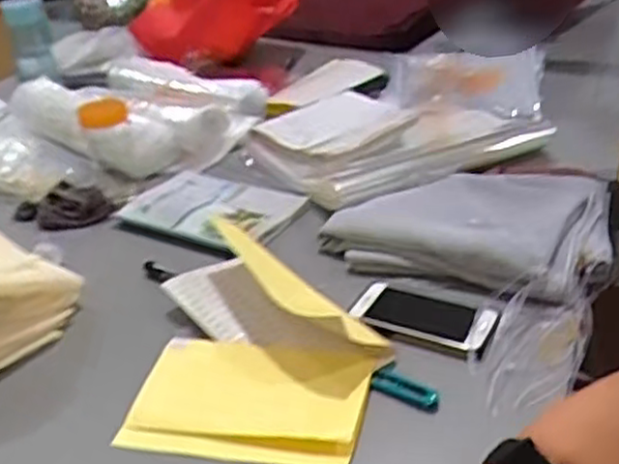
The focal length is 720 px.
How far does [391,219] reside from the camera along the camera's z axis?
80.0 centimetres

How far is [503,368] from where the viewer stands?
0.622m

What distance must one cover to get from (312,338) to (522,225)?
0.257 meters

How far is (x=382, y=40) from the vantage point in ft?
3.995

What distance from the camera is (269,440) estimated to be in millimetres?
573

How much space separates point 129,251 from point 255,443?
0.339m

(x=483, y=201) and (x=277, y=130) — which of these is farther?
(x=277, y=130)

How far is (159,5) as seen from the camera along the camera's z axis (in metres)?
1.234

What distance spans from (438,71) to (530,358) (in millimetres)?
666

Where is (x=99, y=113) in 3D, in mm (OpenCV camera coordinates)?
(-252, -142, 884)

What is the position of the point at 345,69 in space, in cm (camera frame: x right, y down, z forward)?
(6.1, -27.3, 121.0)

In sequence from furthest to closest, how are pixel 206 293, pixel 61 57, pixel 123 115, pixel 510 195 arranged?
pixel 61 57 → pixel 123 115 → pixel 510 195 → pixel 206 293

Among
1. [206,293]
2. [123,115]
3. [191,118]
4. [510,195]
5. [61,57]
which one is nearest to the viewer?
[206,293]

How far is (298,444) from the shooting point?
0.567 m

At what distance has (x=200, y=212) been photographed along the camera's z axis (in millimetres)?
880

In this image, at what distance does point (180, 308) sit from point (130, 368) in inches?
2.99

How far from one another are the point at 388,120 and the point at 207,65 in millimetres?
301

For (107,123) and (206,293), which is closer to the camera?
(206,293)

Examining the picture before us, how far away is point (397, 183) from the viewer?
0.871 metres

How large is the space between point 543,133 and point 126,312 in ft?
1.950

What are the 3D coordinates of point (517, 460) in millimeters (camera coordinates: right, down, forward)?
(104, 115, 357)

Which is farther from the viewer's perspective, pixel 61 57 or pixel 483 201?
pixel 61 57

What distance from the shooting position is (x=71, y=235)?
0.852 m
